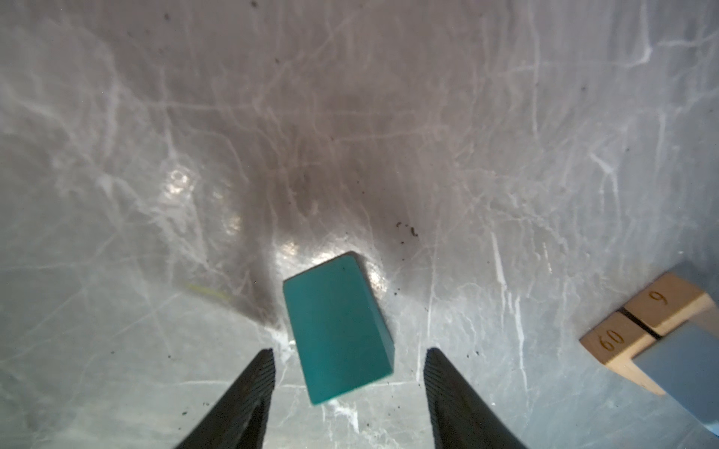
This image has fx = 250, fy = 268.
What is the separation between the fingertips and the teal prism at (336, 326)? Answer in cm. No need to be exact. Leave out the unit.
2
